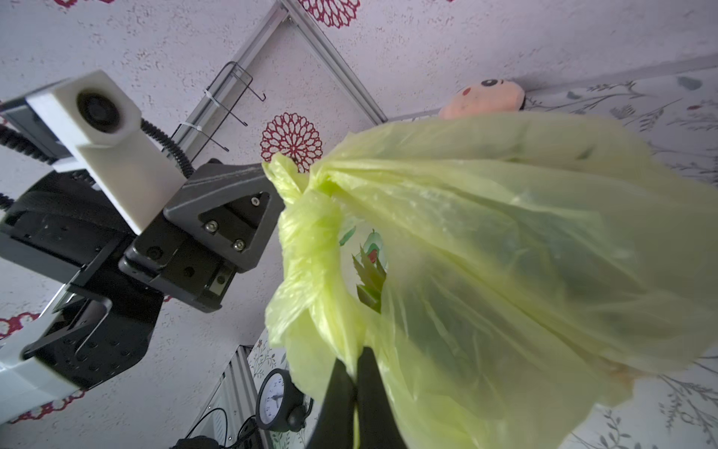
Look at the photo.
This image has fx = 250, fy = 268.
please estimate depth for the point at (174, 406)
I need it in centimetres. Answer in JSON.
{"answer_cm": 62.9}
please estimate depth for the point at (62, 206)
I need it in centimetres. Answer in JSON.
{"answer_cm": 16.7}
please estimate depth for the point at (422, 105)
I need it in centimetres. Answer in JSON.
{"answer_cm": 64.9}
